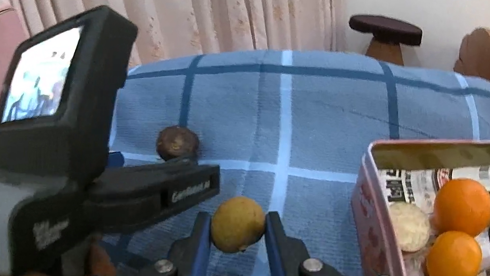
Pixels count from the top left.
How distant is the small yellow-green round fruit @ (x=239, y=217) from the metal tin @ (x=381, y=253)?
[1] 16.0 centimeters
[2] 3.6 centimeters
[3] 33.9 centimeters
[4] 7.6 centimeters
4

In this picture, how far from the camera is the dark fruit @ (x=175, y=142)?
[1] 40.5 centimeters
[2] 21.2 centimeters
2

Give your best guess for how wide the small yellow-green round fruit @ (x=239, y=217) is.
2.4 centimeters.

